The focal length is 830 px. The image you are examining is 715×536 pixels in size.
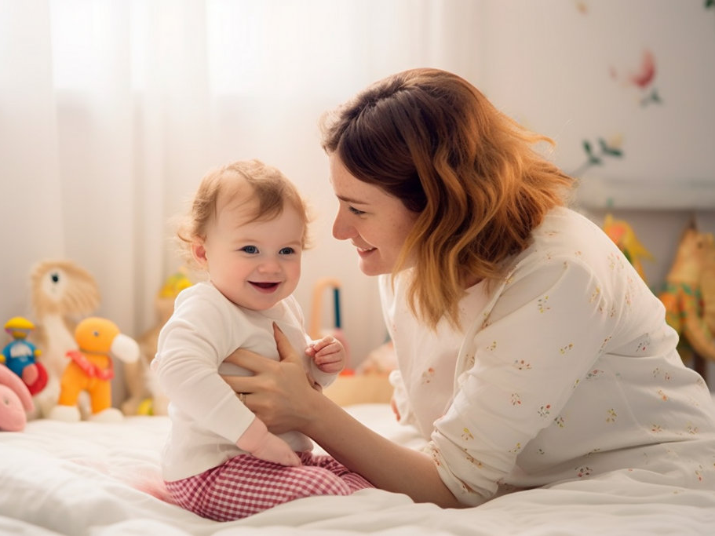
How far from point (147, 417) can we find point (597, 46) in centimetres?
199

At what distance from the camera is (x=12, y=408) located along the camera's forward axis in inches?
70.8

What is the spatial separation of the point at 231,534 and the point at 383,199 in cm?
60

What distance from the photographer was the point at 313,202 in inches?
57.7

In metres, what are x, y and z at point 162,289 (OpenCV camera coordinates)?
(-0.56, 0.06, 2.38)

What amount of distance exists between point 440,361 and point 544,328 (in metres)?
0.38

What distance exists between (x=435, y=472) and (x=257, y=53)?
5.21 feet

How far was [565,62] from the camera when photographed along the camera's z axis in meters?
2.92

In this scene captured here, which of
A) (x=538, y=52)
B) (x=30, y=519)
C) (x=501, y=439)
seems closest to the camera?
(x=30, y=519)

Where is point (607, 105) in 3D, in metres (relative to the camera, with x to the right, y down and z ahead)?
(0.89, -0.58, 2.96)

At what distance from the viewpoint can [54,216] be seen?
7.31 ft

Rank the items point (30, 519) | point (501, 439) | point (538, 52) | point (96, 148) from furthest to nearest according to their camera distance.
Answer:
1. point (538, 52)
2. point (96, 148)
3. point (501, 439)
4. point (30, 519)

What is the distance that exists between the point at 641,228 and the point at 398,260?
1.92m

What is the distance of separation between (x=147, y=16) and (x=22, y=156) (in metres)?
0.53

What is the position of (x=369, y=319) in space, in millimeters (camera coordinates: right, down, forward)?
(39, 171, 2734)

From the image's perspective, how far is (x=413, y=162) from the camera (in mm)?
1341

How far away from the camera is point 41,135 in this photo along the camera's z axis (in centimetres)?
222

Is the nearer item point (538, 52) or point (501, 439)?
point (501, 439)

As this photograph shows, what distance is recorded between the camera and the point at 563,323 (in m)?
1.27

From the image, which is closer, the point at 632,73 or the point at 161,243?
the point at 161,243

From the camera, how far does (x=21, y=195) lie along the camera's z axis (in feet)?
7.30

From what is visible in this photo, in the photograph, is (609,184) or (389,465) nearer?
(389,465)

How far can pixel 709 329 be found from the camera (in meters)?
2.81
